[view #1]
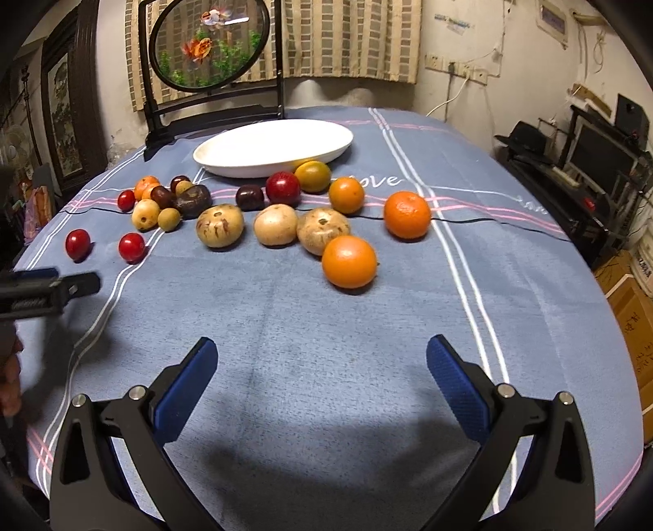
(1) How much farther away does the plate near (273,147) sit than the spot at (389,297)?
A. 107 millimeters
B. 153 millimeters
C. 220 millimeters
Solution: C. 220 millimeters
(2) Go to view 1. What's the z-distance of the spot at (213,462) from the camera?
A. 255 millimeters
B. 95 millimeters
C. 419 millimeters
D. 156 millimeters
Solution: B. 95 millimeters
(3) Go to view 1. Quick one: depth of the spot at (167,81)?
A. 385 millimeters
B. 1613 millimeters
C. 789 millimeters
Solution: A. 385 millimeters
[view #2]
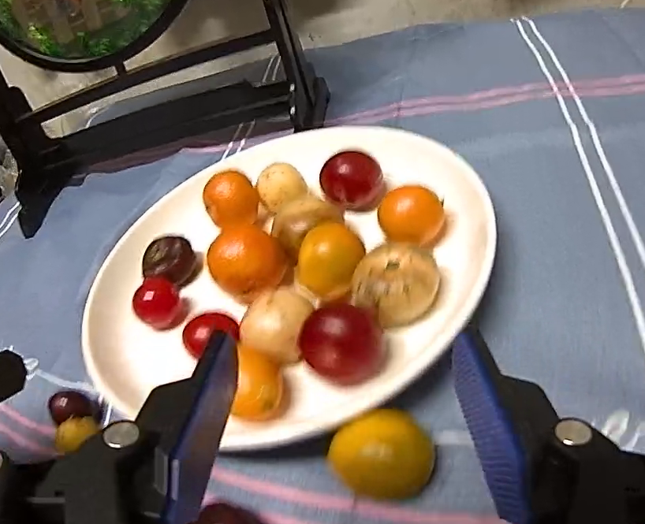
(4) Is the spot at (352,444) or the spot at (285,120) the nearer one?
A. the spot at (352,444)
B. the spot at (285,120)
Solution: A. the spot at (352,444)
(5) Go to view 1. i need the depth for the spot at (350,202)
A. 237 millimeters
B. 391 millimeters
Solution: A. 237 millimeters
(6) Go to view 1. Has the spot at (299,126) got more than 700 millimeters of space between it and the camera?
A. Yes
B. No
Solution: B. No
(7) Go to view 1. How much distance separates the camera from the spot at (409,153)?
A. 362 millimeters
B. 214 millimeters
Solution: A. 362 millimeters
